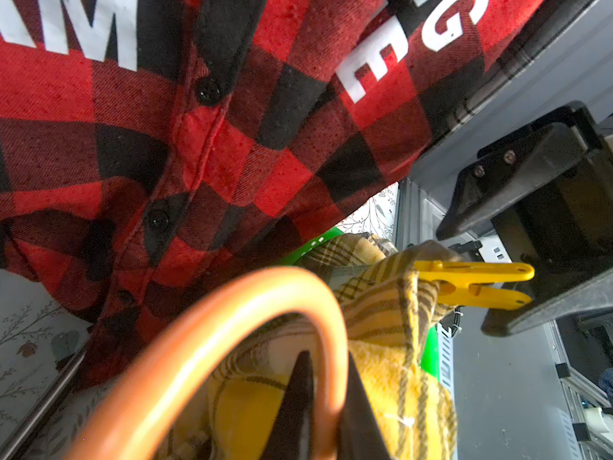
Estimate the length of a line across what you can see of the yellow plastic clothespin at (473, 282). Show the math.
Actual size ≈ 2.1 cm
Endpoints: (472, 306), (474, 262)
Size in pixels = √((474 − 472)² + (306 − 262)²) = 44 px
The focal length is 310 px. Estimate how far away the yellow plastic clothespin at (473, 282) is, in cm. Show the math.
Distance = focal length × actual size ÷ size in pixels = 310 × 2.1 ÷ 44 = 14.8 cm
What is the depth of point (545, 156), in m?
0.15
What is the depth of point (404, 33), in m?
0.14
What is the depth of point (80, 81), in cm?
14.5
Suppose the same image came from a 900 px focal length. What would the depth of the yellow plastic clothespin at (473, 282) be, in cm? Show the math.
Distance = focal length × actual size ÷ size in pixels = 900 × 2.1 ÷ 44 = 43.0 cm
